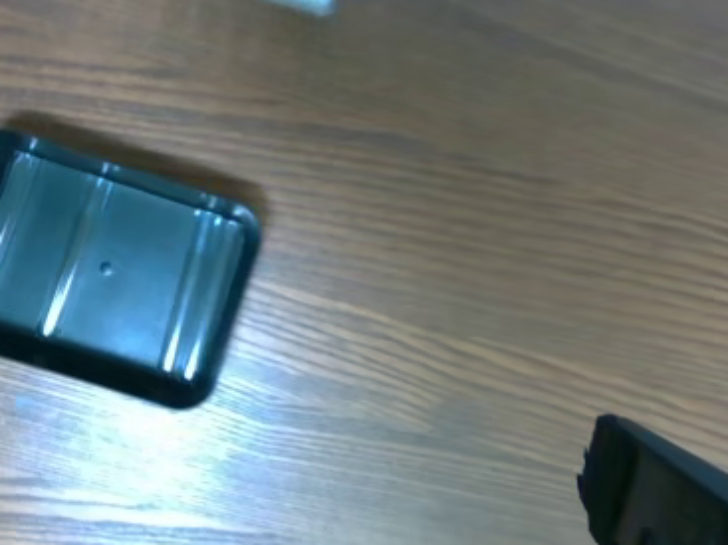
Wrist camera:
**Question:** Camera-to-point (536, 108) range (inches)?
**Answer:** Around 18.6 inches

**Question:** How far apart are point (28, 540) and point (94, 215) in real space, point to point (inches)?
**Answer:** Around 8.6 inches

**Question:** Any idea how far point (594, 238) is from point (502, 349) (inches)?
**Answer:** Around 4.0 inches

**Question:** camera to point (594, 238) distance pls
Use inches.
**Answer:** Around 19.1 inches

